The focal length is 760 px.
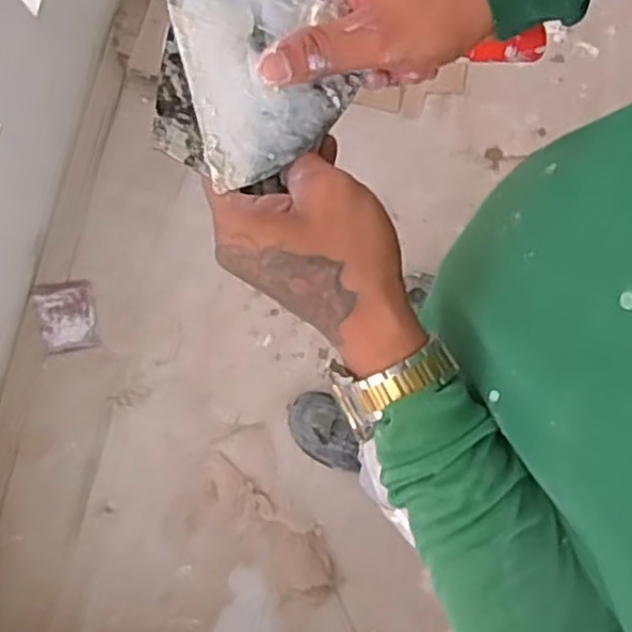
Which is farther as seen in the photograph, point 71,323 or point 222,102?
point 71,323

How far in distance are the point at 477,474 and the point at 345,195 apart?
0.473 ft

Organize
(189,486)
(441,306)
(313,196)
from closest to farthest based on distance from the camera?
(313,196)
(441,306)
(189,486)

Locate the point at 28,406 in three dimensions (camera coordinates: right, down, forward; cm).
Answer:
(-53.7, 16.7, 143.0)

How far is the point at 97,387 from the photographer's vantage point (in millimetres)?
1480

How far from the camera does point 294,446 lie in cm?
147.8

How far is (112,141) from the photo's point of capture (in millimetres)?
1525

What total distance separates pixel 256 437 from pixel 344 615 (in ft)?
1.172

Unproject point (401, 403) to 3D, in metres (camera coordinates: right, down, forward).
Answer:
(0.040, 0.041, 0.365)

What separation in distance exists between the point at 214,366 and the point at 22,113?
61.3 centimetres

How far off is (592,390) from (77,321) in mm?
1337

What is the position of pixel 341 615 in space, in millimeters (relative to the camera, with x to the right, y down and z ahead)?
(46, 542, 1428)

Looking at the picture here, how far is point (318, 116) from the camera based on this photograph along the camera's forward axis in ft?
1.280

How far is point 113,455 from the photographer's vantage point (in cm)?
144.0

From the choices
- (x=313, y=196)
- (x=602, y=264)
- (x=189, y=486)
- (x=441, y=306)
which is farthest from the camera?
(x=189, y=486)

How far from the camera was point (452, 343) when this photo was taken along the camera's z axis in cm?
41.6

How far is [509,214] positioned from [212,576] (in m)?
1.198

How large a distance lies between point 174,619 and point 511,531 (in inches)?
47.99

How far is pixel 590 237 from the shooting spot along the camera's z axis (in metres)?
0.313

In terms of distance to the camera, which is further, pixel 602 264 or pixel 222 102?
pixel 222 102

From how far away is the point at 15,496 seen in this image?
4.590 ft

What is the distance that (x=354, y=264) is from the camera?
0.359 meters
